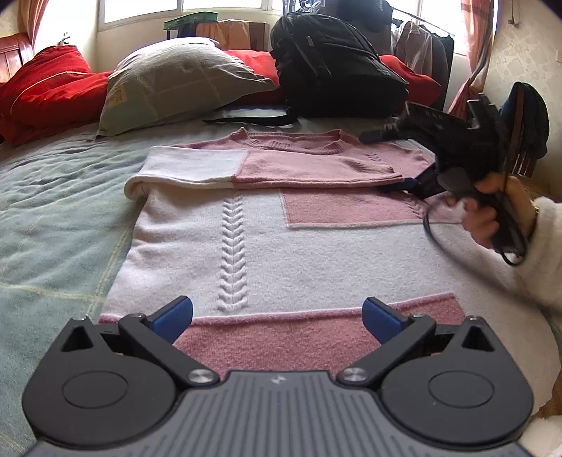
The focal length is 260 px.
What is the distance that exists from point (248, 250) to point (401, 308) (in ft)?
0.451

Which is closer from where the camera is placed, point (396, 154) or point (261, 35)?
point (396, 154)

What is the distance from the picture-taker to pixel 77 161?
0.381 m

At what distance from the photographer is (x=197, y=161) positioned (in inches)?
13.84

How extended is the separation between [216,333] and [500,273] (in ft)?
1.009

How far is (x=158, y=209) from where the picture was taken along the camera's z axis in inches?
9.97

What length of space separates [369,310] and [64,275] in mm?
254

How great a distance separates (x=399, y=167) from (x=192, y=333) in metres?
0.397

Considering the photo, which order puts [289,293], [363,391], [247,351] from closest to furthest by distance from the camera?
[363,391] < [247,351] < [289,293]

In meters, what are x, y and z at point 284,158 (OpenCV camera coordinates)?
(0.010, -0.112, 0.365)

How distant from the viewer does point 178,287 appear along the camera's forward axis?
0.191 m

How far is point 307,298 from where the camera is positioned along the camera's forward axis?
19.1cm

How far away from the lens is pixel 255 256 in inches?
8.69

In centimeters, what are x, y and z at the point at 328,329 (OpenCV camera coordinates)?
(3.5, 6.4, 17.1)

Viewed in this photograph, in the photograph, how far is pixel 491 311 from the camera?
184 millimetres

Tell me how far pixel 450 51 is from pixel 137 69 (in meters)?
2.155

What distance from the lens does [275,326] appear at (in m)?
0.170

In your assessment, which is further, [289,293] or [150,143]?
[150,143]

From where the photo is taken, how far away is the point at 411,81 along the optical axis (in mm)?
756

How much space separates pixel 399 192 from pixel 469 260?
0.135 m

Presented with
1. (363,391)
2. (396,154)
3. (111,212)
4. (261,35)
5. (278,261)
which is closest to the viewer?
(363,391)

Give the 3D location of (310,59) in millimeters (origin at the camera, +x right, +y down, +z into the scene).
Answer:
(77, -415, 510)

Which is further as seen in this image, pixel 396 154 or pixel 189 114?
pixel 189 114
